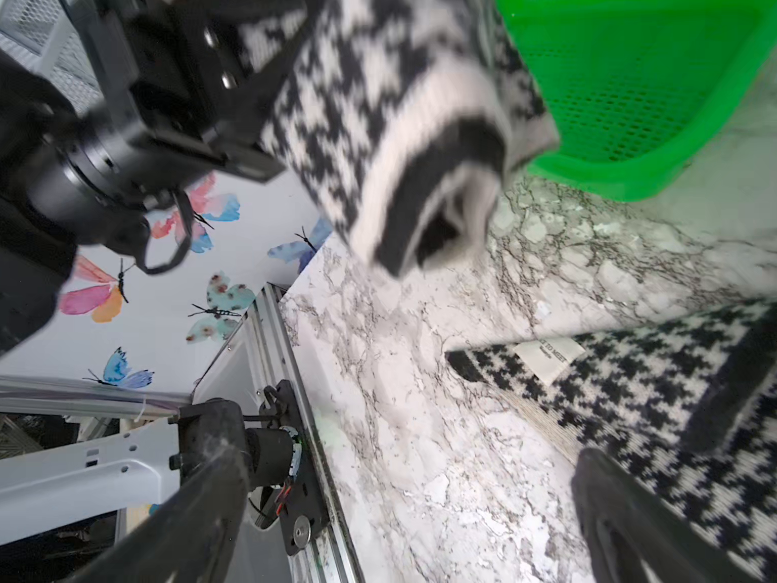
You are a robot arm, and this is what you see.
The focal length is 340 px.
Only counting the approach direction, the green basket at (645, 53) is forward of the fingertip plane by 33 cm.
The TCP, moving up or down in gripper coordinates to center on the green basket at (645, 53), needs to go 12 cm up.
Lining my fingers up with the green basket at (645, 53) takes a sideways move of 24 cm right.
